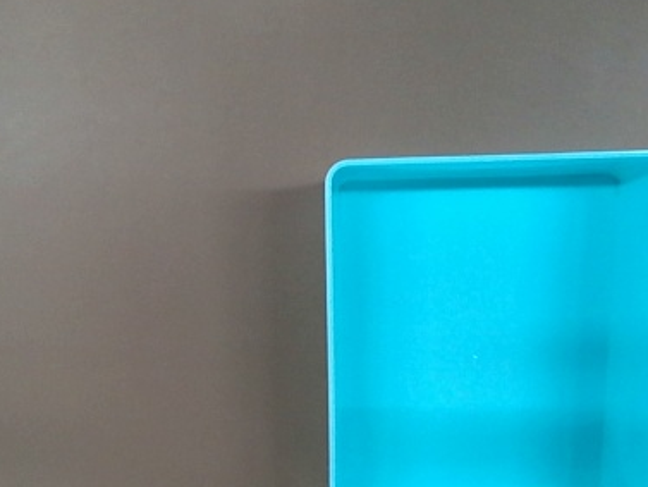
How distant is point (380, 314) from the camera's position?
55.5cm

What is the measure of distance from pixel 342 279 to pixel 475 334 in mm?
118

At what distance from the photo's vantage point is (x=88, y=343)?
555 millimetres

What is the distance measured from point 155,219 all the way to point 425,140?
0.228m

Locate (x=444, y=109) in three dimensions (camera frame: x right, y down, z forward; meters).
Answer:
(0.093, -0.104, 0.546)

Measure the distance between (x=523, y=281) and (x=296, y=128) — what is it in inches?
8.72

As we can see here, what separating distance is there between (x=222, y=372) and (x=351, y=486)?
150mm

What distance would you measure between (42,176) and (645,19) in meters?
0.491

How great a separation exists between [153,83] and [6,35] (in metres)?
0.128

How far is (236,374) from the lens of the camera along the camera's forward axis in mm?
558

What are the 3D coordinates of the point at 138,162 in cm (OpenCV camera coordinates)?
(-15.3, -6.6, 54.6)

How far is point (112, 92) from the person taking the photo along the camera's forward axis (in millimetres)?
542

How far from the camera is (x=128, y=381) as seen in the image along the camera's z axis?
0.557 meters

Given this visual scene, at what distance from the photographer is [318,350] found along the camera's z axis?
55.7cm

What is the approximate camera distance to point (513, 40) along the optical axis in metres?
0.543

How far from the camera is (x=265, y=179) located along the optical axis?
54.8 centimetres

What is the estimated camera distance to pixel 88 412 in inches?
21.99

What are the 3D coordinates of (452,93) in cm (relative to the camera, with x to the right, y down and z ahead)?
(10.0, -11.6, 54.5)
